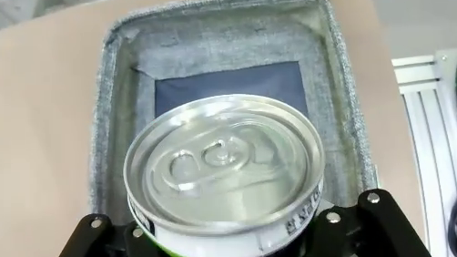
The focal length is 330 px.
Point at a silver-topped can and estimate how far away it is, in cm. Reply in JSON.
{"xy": [224, 186], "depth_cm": 9.2}
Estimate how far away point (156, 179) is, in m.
0.10
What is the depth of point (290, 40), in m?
0.34
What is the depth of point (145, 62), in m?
0.36
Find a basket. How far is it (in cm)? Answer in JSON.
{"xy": [110, 173], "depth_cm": 27.9}
